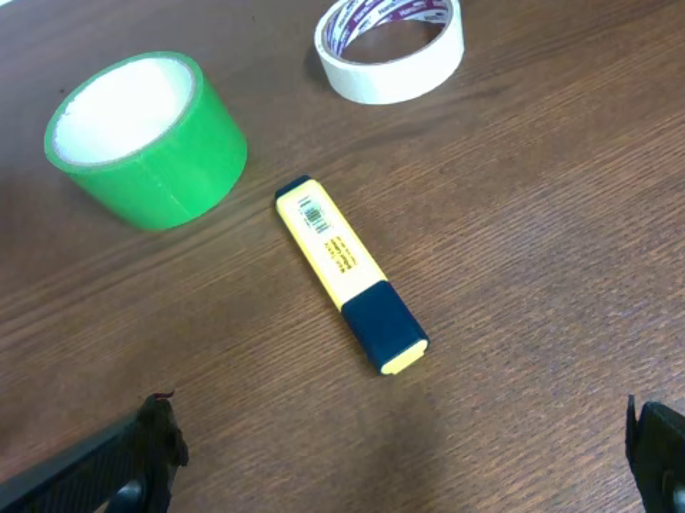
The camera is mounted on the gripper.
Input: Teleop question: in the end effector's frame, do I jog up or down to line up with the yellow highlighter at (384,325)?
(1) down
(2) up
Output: 1
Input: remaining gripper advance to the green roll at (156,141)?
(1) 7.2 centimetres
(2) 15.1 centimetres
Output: 2
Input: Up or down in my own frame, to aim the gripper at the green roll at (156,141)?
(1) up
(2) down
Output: 1
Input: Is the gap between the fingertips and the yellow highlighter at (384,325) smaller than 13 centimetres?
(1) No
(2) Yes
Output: 2
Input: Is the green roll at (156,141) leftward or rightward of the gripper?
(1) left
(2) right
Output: 1
